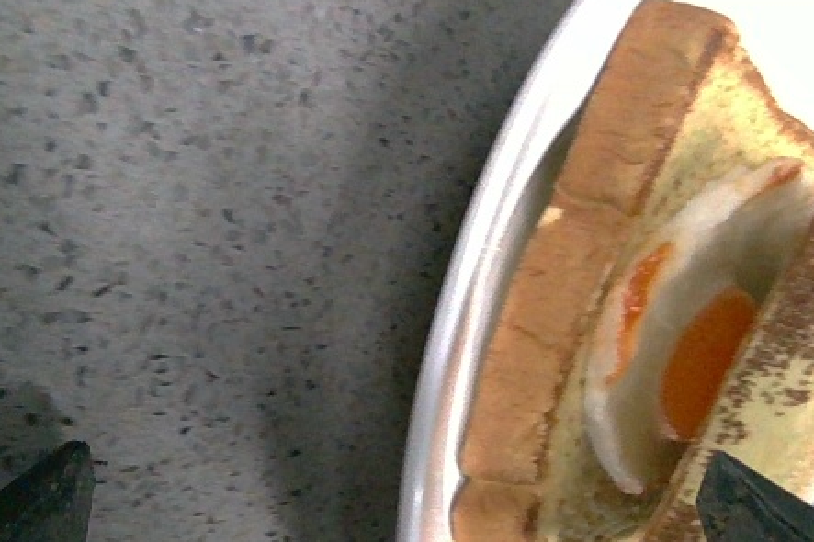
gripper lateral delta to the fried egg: right 7 centimeters
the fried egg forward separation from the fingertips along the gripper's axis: 5 centimeters
